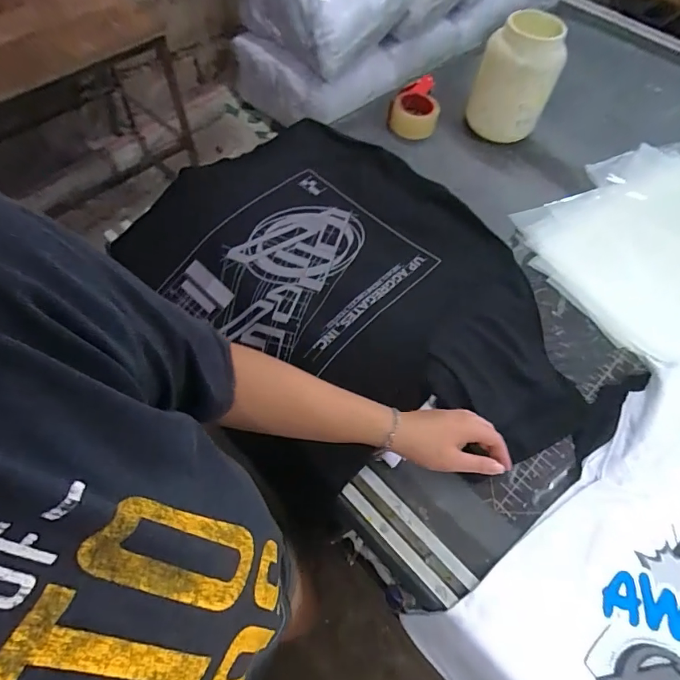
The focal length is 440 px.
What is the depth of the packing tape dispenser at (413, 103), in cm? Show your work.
Opposite edges: (423, 75), (423, 139)
True size ~ 15.5 cm
Size in the image = 139 - 75 = 64 px
Depth = focal length * true size / size in the image = 440 * 15.5 / 64 = 106.6 cm
